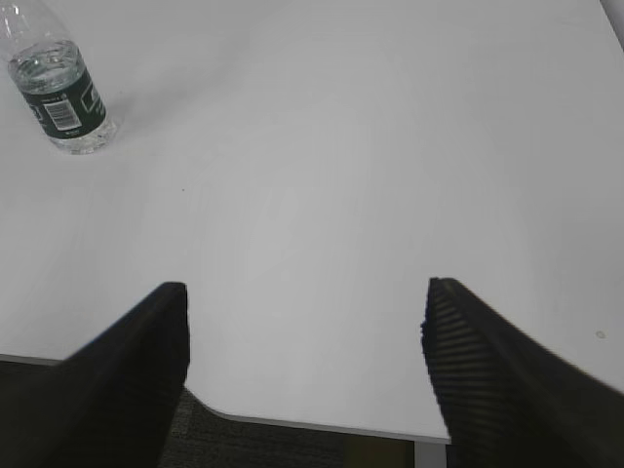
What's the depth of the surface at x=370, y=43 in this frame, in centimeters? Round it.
Looking through the camera, the surface at x=370, y=43 is about 60 cm away.
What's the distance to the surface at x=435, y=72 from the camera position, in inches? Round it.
Measured from the camera, the surface at x=435, y=72 is 22 in away.
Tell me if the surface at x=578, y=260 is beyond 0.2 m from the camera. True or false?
True.
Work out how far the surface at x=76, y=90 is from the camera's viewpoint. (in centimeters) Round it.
The range from the camera to the surface at x=76, y=90 is 43 cm.
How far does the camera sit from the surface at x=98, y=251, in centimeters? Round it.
From the lens, the surface at x=98, y=251 is about 41 cm away.
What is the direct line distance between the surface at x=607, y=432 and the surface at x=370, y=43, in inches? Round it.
The 3D distance between the surface at x=607, y=432 and the surface at x=370, y=43 comes to 23 in.
